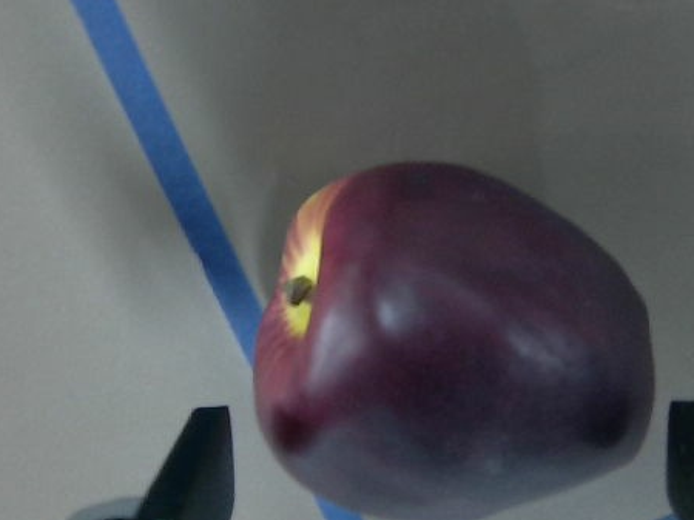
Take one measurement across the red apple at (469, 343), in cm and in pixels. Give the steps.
True size ~ 8.4 cm
Endpoints: (259, 333), (649, 352)
Size in pixels = sqrt((649 - 259)**2 + (352 - 333)**2) = 390 px
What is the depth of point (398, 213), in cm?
14.1
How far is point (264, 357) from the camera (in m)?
0.15
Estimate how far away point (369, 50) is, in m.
0.17
